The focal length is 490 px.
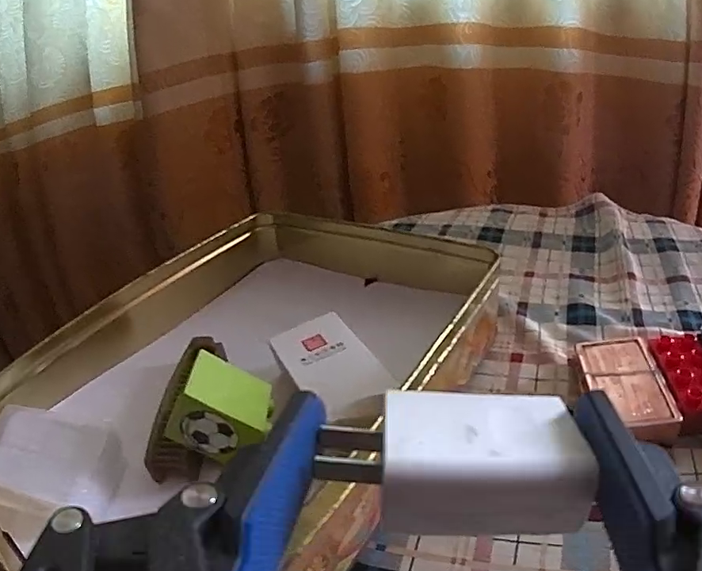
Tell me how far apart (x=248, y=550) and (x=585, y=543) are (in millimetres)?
151

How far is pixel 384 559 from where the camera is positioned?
17.2cm

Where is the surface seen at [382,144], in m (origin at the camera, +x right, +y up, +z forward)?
(0.042, 0.207, 0.695)

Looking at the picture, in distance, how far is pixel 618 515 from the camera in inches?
2.89

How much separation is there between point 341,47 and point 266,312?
0.47m

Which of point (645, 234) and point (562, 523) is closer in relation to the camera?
point (562, 523)

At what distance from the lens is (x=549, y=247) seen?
0.38 m

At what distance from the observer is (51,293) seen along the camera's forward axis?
104.3cm

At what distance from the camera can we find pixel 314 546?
0.14 metres

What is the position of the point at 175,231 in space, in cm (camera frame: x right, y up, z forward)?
(-28.1, 8.3, 73.2)

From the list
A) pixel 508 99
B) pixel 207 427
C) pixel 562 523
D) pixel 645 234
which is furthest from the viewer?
pixel 508 99

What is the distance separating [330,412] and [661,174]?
0.64m

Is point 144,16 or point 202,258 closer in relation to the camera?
point 202,258

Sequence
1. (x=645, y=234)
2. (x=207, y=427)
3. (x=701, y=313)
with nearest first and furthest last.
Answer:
(x=207, y=427) → (x=701, y=313) → (x=645, y=234)

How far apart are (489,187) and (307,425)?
0.65 m

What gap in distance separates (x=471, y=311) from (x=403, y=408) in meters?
0.14

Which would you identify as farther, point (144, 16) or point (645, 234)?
point (144, 16)

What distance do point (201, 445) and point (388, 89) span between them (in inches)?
23.29

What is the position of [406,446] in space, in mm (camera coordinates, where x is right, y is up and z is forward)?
(10, -33, 95)

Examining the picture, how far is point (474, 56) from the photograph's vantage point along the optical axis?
1.936 feet

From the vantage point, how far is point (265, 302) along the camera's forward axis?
0.34 meters

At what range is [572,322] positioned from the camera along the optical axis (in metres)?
0.29

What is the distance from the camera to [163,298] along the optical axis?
307 mm
